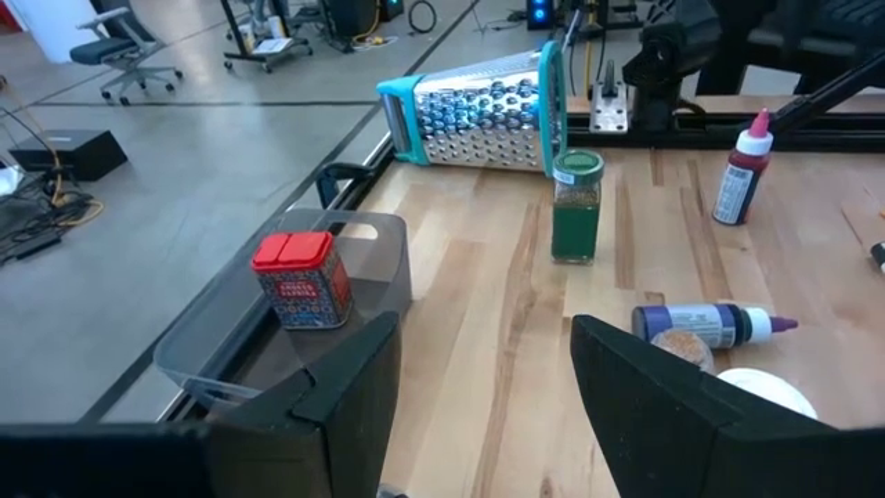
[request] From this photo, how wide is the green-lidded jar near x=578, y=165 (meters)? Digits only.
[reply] 0.041
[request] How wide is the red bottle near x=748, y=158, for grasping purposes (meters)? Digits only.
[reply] 0.031
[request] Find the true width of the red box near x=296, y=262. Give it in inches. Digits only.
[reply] 2.8
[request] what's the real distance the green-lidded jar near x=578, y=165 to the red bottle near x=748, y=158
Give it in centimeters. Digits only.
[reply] 17.6
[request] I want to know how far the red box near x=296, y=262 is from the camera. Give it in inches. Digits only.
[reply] 14.7
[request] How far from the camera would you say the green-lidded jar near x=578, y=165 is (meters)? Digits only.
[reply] 0.395
